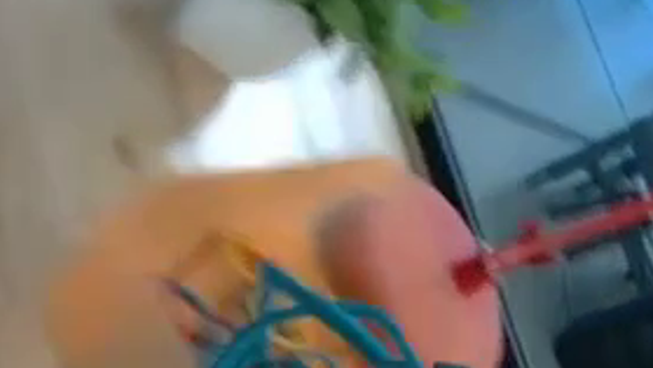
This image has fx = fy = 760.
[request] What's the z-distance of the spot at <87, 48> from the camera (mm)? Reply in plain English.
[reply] The camera is separated from the spot at <87, 48> by 358mm.
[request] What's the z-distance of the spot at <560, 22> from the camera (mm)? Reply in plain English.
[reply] The camera is separated from the spot at <560, 22> by 4133mm.
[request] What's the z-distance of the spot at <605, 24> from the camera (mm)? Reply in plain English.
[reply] The camera is separated from the spot at <605, 24> by 3925mm.
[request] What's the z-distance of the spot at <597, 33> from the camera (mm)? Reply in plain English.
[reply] The camera is separated from the spot at <597, 33> by 3945mm.
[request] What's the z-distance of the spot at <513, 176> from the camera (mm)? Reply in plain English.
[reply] The camera is separated from the spot at <513, 176> by 3067mm.
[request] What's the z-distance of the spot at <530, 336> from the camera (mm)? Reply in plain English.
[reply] The camera is separated from the spot at <530, 336> by 2610mm.
